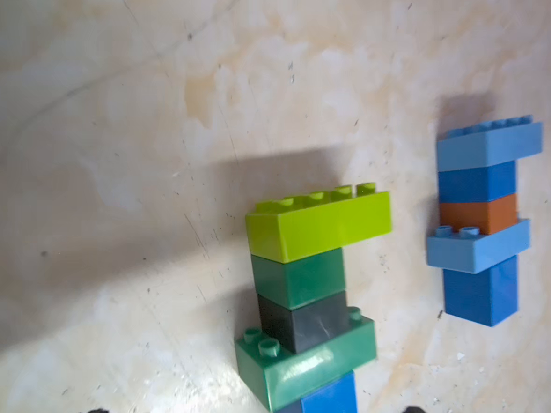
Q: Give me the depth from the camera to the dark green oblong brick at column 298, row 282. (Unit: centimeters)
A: That's 13cm.
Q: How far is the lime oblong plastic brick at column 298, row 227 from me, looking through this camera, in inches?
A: I'd say 5in.
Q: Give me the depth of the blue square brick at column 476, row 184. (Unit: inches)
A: Looks like 7in.
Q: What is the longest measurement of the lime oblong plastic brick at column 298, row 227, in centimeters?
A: 7cm or so.
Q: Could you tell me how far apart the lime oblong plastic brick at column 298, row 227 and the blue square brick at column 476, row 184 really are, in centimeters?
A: They're about 14cm apart.
